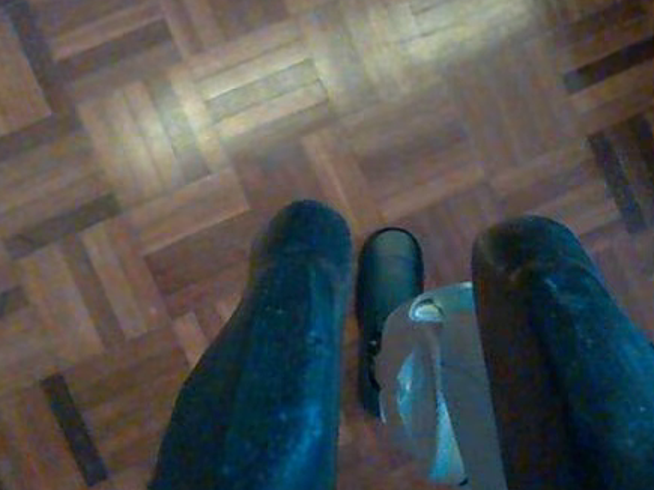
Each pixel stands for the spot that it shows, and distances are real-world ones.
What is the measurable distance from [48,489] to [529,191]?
2.002 ft

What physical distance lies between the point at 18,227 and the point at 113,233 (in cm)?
9.9

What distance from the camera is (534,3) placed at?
25.86 inches

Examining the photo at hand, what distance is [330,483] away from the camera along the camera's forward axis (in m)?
0.062

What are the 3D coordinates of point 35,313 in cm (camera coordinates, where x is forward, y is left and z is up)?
(67.3, 31.1, -7.2)

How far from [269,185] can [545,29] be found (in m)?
0.356

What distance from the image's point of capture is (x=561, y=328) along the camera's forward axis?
0.223 feet

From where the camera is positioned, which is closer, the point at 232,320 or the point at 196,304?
the point at 232,320

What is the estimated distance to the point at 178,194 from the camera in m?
0.667

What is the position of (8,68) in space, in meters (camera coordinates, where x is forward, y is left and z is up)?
(0.657, 0.340, 0.189)

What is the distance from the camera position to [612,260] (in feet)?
2.210

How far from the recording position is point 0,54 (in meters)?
0.656

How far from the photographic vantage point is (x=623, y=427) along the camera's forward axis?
0.189 ft

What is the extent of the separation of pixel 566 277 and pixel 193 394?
0.047 metres

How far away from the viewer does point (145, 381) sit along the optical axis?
2.219 ft

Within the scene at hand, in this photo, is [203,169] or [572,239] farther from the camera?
[203,169]
